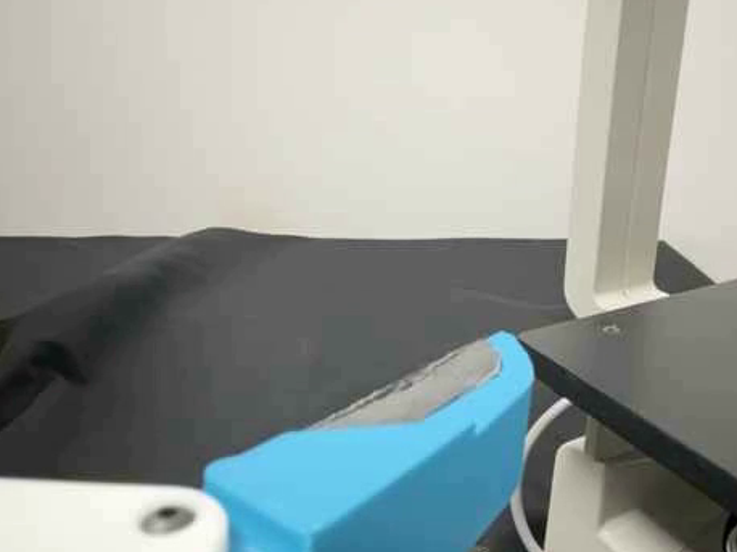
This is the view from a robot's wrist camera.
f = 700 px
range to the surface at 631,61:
31 centimeters
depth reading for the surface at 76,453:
55 centimeters
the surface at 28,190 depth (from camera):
109 centimeters
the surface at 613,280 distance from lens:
33 centimeters
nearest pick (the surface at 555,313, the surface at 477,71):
The surface at 555,313
